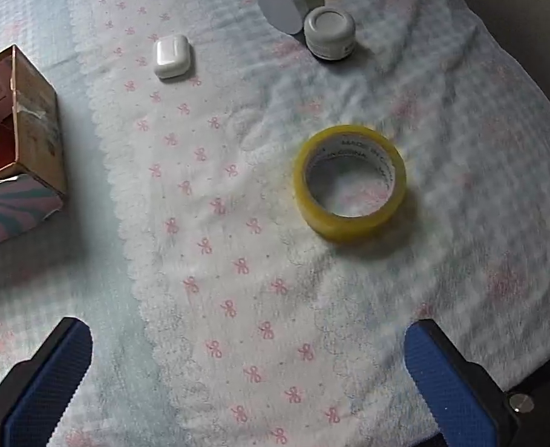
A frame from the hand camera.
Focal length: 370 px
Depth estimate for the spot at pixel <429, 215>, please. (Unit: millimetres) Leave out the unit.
313
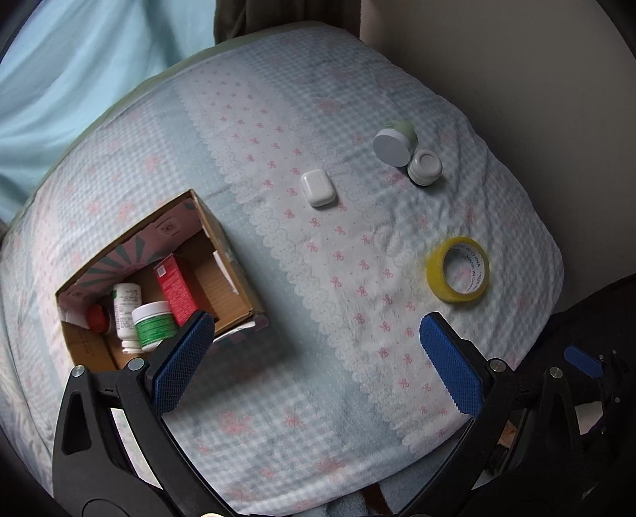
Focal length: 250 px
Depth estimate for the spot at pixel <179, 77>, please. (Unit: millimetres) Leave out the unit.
423
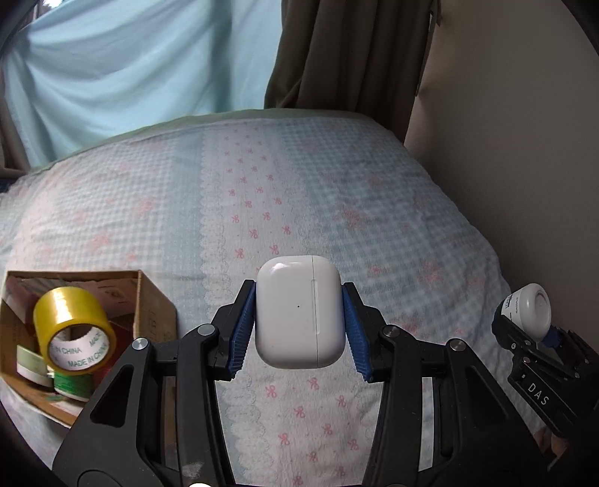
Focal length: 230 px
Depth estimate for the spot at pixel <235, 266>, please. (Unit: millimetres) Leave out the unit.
285
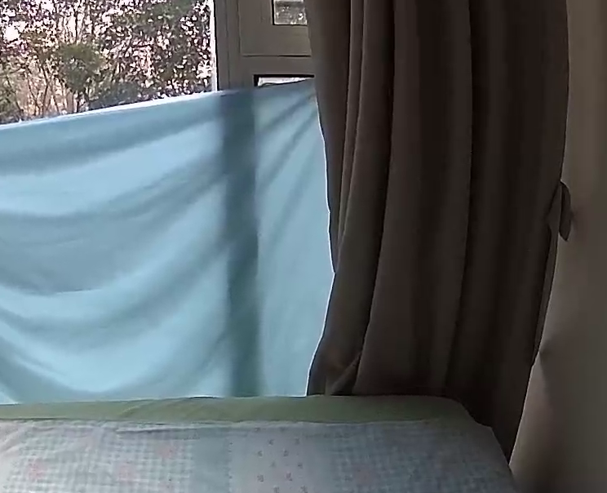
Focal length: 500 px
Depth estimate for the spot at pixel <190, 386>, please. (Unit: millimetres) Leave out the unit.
1183
